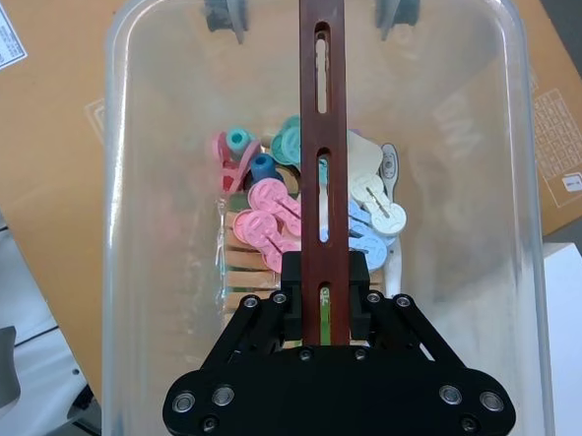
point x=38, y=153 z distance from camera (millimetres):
429
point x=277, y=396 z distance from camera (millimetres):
109
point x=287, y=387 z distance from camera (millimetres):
112
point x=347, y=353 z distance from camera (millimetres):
122
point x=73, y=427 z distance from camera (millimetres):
898
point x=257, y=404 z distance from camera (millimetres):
107
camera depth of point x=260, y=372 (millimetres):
117
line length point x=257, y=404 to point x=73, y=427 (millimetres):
1035
